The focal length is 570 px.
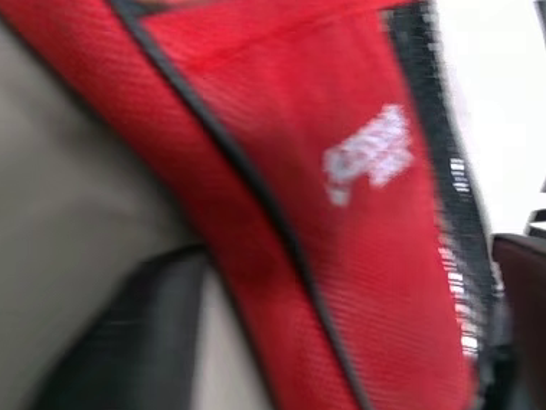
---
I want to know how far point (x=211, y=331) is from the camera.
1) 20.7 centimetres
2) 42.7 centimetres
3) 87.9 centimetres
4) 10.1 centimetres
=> 4
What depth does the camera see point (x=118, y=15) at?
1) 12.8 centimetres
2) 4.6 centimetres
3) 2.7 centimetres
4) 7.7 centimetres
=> 4
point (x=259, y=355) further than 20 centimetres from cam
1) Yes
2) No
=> 2
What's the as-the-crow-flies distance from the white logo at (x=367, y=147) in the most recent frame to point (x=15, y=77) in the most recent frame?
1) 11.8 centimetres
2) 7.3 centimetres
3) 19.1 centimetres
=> 2
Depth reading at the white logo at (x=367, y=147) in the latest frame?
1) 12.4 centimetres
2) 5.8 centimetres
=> 1
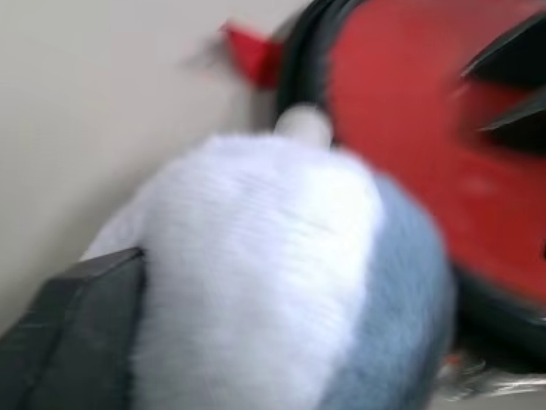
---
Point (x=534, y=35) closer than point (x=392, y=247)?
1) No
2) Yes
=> 1
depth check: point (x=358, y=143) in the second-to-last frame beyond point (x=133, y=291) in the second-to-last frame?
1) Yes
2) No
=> 1
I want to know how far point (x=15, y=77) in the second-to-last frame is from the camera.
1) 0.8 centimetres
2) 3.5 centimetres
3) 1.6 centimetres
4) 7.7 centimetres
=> 4
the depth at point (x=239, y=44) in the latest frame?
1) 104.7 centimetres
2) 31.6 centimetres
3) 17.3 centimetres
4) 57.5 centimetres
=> 3
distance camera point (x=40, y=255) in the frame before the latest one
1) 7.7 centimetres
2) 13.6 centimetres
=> 1
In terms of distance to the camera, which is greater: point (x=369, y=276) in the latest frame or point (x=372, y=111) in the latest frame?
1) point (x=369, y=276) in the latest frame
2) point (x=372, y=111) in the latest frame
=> 2
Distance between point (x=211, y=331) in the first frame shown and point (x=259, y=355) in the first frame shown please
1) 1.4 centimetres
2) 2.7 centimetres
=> 1
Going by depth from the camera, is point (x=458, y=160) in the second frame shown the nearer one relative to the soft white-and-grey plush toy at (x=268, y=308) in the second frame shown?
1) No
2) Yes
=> 1
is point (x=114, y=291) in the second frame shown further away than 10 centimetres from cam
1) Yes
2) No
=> 2
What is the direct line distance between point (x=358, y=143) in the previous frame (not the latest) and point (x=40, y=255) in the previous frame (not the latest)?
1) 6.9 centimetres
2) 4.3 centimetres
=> 1
